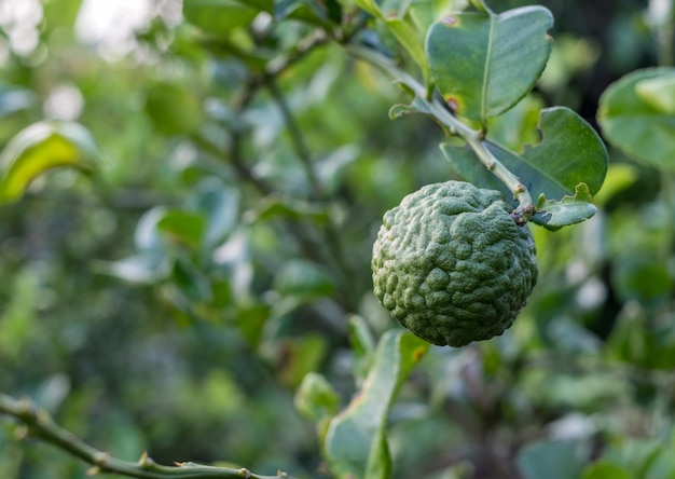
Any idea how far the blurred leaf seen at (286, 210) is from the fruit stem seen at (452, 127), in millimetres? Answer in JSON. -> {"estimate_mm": 218}
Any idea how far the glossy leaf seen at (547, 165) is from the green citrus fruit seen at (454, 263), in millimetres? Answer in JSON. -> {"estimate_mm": 64}
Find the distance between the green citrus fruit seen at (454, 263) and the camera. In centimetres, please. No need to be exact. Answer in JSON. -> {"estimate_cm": 38}
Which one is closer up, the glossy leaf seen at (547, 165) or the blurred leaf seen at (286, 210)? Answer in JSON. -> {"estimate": "glossy leaf"}
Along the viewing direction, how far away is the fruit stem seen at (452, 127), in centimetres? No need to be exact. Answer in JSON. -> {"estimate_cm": 42}
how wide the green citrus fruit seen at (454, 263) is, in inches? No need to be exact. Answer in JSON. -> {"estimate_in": 2}
